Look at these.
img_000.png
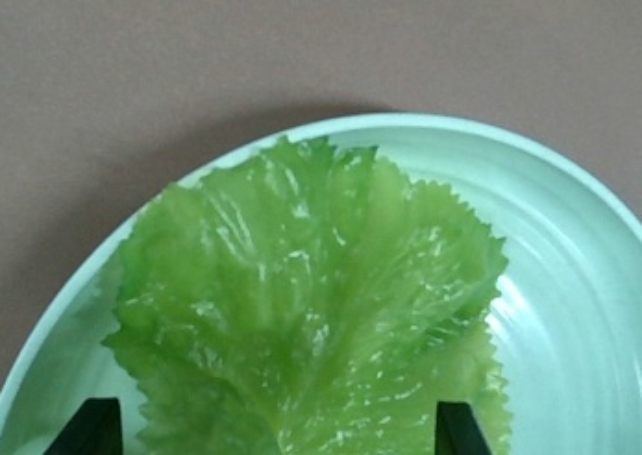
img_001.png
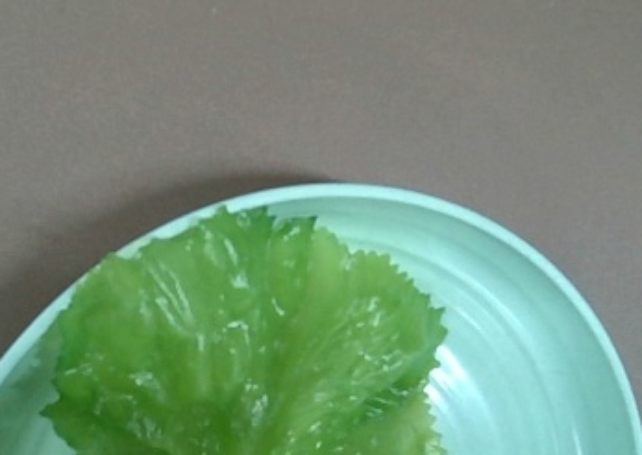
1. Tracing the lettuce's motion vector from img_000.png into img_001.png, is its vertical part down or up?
Down.
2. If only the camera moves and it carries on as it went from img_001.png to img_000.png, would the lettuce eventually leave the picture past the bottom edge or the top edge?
The top edge.
